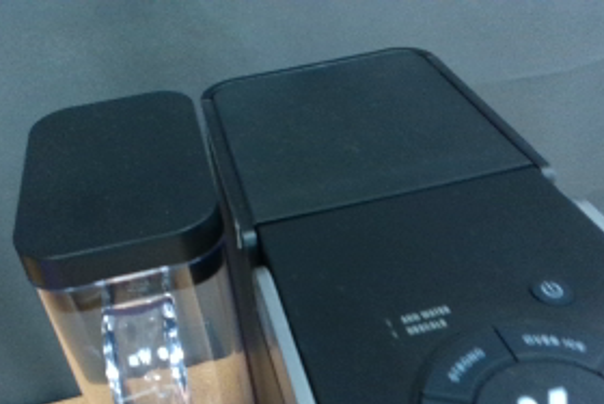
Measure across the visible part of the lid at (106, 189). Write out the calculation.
True size ~ 7.5 cm
Edges: (18, 209), (208, 167)
Size in the image = sqrt((208 - 18)**2 + (209 - 167)**2) = 195 px
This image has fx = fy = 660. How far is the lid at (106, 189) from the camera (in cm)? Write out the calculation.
Depth = focal length * true size / size in the image = 660 * 7.5 / 195 = 25.4 cm
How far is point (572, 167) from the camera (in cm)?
60.7
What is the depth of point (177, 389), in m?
0.237
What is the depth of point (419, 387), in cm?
17.5
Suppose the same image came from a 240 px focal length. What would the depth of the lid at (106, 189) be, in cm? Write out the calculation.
Depth = focal length * true size / size in the image = 240 * 7.5 / 195 = 9.2 cm
